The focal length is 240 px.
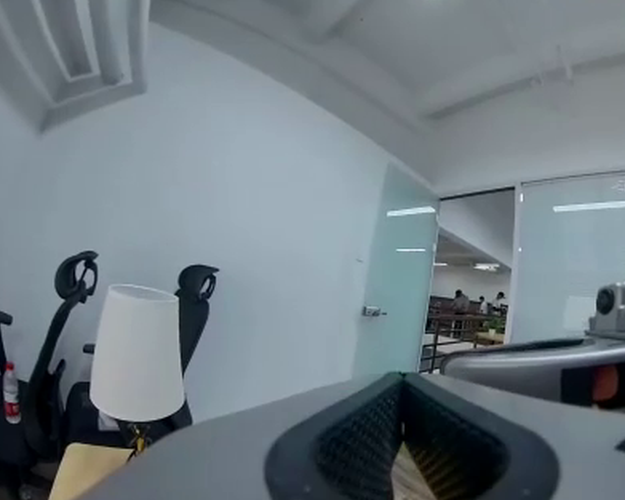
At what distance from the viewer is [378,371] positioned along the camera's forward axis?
1939mm

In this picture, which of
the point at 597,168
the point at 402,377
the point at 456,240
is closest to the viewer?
the point at 402,377

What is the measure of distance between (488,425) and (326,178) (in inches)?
72.62

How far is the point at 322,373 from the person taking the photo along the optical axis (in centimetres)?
171.8

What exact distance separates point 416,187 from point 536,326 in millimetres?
1707

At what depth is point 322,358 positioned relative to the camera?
1.73 m

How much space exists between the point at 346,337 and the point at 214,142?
5.315 ft

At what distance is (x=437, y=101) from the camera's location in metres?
2.17

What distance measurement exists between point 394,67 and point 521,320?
2768 millimetres

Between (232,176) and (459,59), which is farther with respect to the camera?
(459,59)

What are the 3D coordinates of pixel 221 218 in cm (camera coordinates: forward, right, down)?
(147.2, -54.1, -18.6)

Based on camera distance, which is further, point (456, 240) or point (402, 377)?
point (456, 240)

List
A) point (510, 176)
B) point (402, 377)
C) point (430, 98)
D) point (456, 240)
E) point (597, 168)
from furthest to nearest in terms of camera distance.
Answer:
1. point (456, 240)
2. point (430, 98)
3. point (510, 176)
4. point (597, 168)
5. point (402, 377)

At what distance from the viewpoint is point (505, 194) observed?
76.05 inches

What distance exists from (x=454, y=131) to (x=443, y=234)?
4.305 ft

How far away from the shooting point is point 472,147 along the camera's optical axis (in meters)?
2.10

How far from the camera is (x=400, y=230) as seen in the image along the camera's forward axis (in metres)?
2.11

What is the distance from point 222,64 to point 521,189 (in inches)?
99.71

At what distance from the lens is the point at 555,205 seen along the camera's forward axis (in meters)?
1.26

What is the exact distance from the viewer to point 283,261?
64.32 inches

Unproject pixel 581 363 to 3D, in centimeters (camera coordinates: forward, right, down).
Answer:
(4.9, 10.0, 4.7)

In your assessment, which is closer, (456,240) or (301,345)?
(301,345)

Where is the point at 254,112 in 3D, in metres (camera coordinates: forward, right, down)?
(1.560, -0.423, -0.904)
